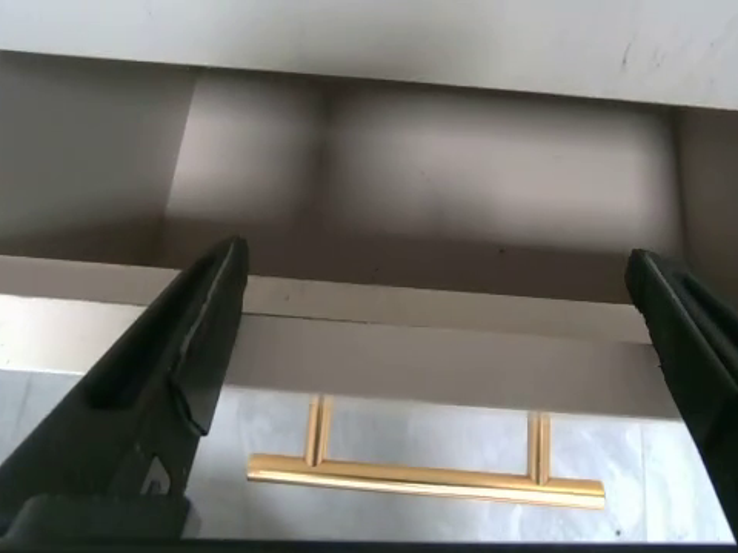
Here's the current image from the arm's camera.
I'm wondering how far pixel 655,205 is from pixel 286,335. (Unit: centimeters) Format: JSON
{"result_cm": 27.8}
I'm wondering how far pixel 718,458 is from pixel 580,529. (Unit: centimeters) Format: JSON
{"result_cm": 55.8}
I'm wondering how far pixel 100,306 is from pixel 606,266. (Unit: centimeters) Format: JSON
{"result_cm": 27.3}
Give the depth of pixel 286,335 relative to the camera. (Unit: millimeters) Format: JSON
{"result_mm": 130}
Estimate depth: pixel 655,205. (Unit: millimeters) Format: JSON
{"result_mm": 309}
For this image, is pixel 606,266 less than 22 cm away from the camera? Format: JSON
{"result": false}
